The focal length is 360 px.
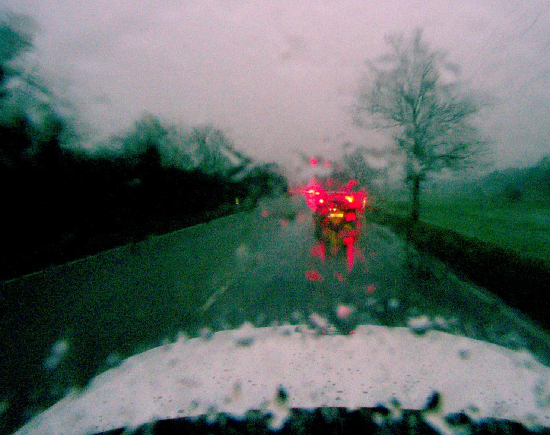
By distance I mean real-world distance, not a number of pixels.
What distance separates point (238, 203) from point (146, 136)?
7.68 metres

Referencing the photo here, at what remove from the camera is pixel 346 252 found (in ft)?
44.8

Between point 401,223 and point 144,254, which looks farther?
point 401,223

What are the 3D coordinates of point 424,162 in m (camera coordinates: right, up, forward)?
(11.11, 3.97, 25.33)

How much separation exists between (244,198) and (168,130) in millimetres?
7015

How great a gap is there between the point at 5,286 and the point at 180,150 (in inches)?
1001

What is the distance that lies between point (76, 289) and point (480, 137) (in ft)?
91.2

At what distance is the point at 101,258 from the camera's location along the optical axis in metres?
9.09

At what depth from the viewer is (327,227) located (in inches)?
541

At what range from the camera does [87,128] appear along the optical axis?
17962 millimetres

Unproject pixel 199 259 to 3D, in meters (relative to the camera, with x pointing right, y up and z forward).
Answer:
(-1.61, -0.89, 8.32)

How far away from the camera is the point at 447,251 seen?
8.03 metres

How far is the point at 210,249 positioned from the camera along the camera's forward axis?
9.64 metres

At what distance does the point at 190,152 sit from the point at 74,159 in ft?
50.0

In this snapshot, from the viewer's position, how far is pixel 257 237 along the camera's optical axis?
38.2ft

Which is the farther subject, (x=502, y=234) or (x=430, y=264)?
(x=502, y=234)

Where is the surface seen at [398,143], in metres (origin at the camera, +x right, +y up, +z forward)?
(9.53, 5.59, 26.34)

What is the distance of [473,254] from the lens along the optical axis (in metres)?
7.24

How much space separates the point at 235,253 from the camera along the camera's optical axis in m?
9.04

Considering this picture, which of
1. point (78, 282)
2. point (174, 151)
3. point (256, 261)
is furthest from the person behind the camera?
point (174, 151)

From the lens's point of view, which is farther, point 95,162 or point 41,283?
point 95,162

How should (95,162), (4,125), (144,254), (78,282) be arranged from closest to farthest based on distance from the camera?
(78,282) < (144,254) < (4,125) < (95,162)

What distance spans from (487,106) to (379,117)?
23.0ft
